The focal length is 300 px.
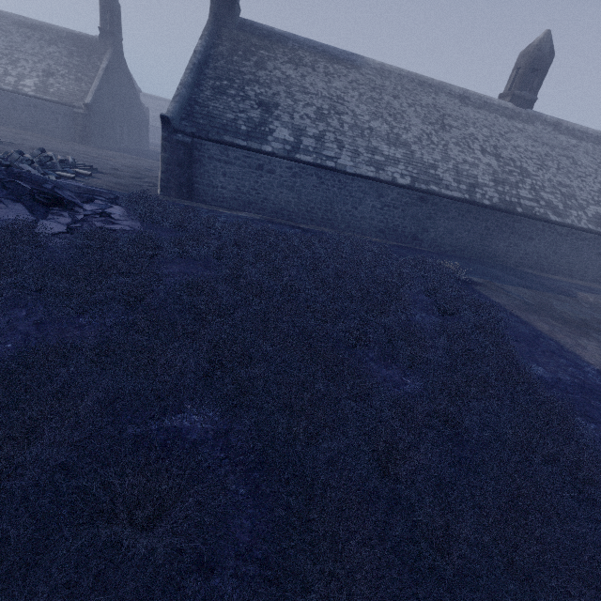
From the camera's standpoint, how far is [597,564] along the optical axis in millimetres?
2447

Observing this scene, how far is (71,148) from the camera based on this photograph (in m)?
22.2

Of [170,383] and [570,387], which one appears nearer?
[170,383]

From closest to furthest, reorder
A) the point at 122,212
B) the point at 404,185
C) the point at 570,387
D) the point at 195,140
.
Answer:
the point at 570,387
the point at 122,212
the point at 195,140
the point at 404,185

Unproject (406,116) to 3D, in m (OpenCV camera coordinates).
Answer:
(5.89, -10.23, 16.75)

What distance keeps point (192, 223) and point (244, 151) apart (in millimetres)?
6158

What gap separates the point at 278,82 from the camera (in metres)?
15.5

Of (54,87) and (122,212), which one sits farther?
(54,87)

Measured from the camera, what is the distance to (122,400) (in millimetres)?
3080

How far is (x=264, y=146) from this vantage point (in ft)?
45.2

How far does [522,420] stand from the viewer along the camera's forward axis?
378 centimetres

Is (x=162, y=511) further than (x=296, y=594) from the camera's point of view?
Yes

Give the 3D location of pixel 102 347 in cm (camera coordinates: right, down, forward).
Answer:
(-241, 58, 366)

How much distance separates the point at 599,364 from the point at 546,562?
7064mm

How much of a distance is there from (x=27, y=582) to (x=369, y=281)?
24.1 ft

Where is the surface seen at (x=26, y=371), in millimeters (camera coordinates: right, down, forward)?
(-2898, 751, 3182)

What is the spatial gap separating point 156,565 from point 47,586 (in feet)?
2.07

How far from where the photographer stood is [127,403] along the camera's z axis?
315 cm

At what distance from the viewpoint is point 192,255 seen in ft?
24.9

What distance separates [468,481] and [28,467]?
155 inches

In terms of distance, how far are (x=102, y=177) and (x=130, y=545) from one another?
17.1m

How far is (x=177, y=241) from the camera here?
24.2 feet

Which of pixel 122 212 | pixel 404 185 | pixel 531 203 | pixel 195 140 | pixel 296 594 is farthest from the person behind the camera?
pixel 531 203
